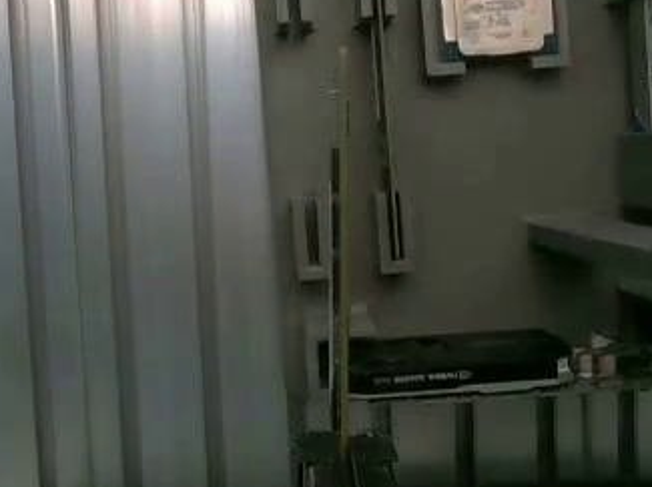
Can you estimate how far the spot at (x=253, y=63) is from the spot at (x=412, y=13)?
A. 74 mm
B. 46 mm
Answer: A
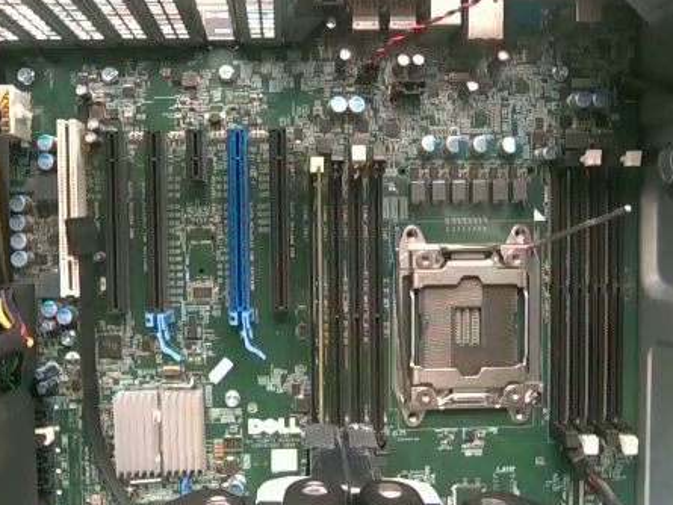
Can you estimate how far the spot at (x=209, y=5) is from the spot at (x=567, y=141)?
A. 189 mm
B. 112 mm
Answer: A
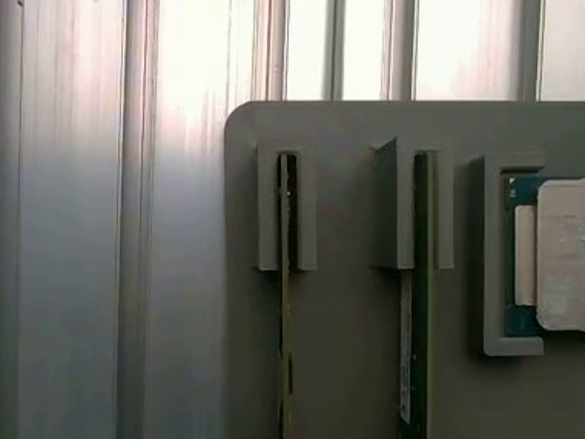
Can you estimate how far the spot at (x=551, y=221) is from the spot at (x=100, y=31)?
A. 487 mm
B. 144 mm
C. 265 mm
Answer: B
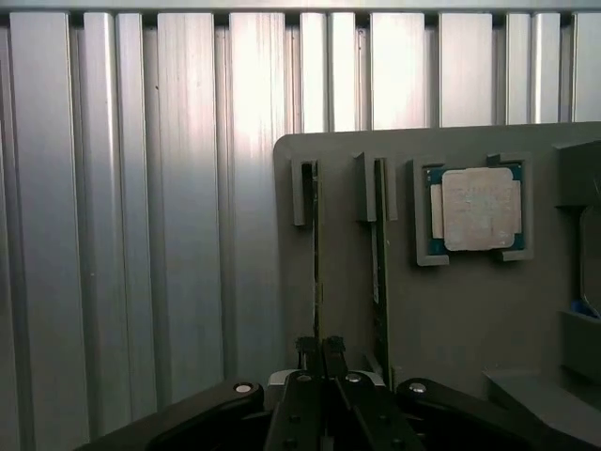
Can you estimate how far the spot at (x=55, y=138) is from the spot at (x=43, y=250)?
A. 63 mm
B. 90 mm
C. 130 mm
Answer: A
